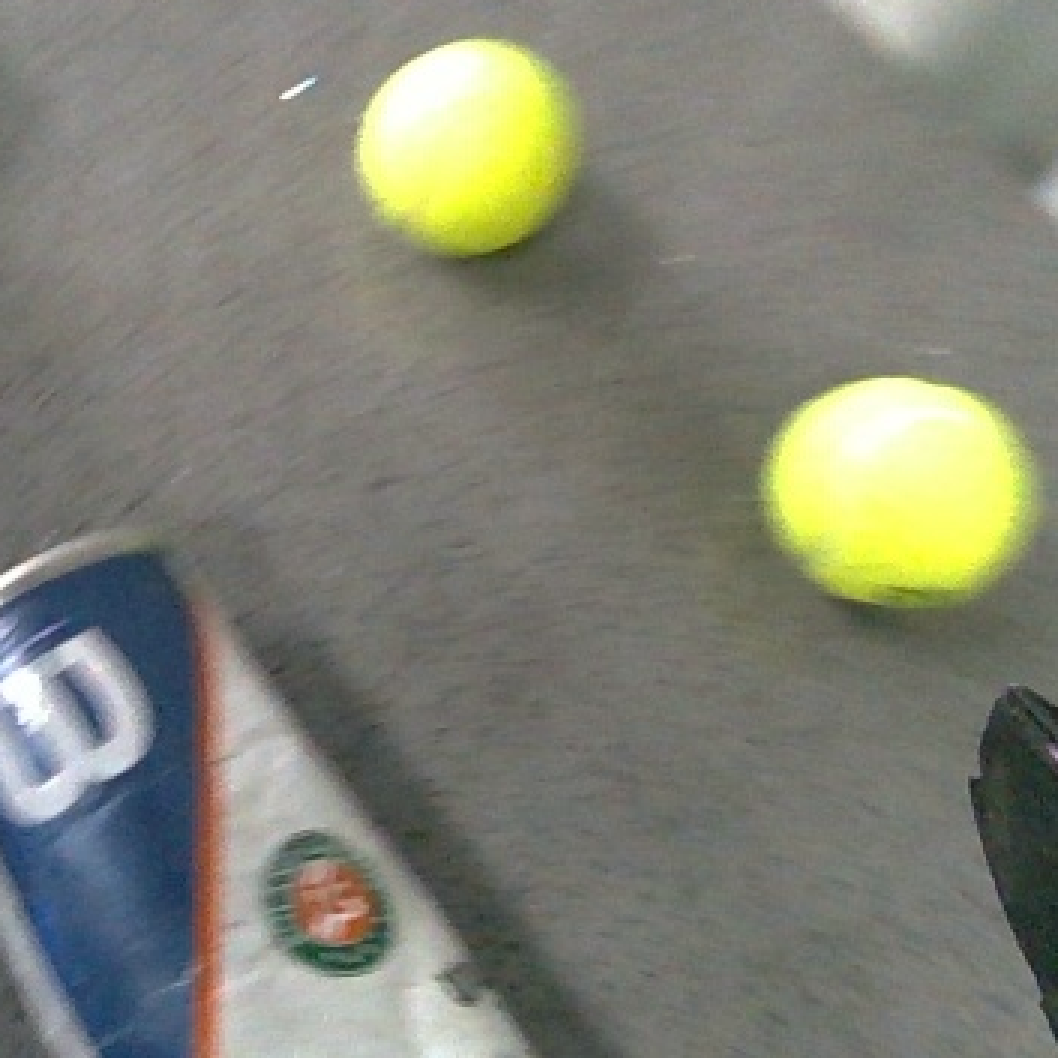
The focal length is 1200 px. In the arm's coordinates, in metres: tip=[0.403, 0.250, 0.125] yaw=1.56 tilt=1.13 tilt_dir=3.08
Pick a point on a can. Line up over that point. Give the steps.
Can: at (232, 960)
Spot straight below the gripper: (318, 1025)
Error right in the picture ~ -0.017 m
Error up in the picture ~ 0.011 m
Picture right, in the arm's axes = (cos(yaw), sin(yaw)) = (cos(1.56), sin(1.56)) = (0.011, 1.000)
Picture up, in the arm's axes = (-sin(yaw), cos(yaw)) = (-1.000, 0.011)
Move = error right * picture right + error up * picture up = -0.017 * (0.011, 1.000) + 0.011 * (-1.000, 0.011) = (-0.011, -0.017) m
Target = tip + move = (0.403, 0.250) + (-0.011, -0.017) = (0.392, 0.233) m
Distance to move = sqrt((-0.011)**2 + (-0.017)**2) = 0.02025 m
Lined up before moving (within 0.02 m)? 0.02025 >= 0.02, so no
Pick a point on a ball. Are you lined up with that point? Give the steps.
Ball: at (472, 133)
Spot straight below the gripper: (318, 1025)
Error right in the picture ~ 0.039 m
Error up in the picture ~ 0.250 m
Picture right, in the arm's axes = (cos(yaw), sin(yaw)) = (cos(1.56), sin(1.56)) = (0.011, 1.000)
Picture up, in the arm's axes = (-sin(yaw), cos(yaw)) = (-1.000, 0.011)
Move = error right * picture right + error up * picture up = 0.039 * (0.011, 1.000) + 0.250 * (-1.000, 0.011) = (-0.250, 0.042) m
Target = tip + move = (0.403, 0.250) + (-0.250, 0.042) = (0.153, 0.292) m
Distance to move = sqrt((-0.250)**2 + 0.042**2) = 0.254 m
Lined up (within 0.02 m)? 0.254 >= 0.02, so no
